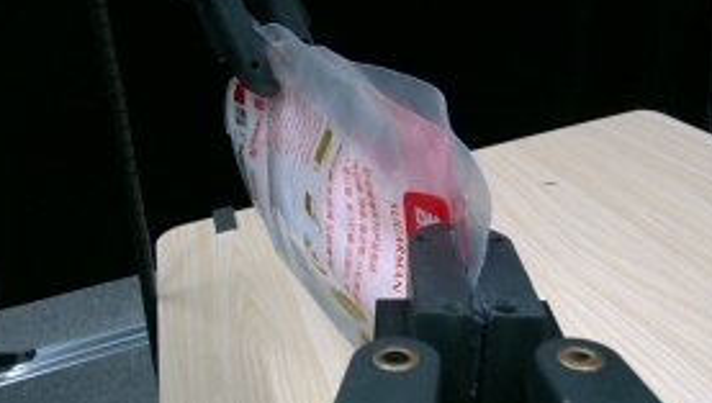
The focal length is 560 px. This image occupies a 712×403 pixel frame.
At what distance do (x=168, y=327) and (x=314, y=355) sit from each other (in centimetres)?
12.5

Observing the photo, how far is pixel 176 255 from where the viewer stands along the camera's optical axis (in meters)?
0.52

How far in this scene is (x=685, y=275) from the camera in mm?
399

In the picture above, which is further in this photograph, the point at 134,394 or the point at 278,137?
the point at 134,394

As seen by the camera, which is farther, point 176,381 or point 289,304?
point 289,304

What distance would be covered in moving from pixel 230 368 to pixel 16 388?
1145 mm

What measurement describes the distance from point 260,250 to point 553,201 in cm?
27.6

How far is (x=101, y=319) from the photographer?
1429 millimetres

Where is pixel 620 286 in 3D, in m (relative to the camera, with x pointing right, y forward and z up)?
(0.198, 0.398, -0.063)

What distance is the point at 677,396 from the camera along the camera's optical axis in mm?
308

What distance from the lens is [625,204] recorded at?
493mm

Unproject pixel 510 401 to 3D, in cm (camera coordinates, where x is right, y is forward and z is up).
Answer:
(2.3, 7.8, -2.9)

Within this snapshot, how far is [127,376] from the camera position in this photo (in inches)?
49.54

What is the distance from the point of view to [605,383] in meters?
0.06

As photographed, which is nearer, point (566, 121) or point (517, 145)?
point (517, 145)

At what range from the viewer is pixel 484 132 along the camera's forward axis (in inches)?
58.27

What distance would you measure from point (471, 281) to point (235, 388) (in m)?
0.32

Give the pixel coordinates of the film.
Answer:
(358, 198)
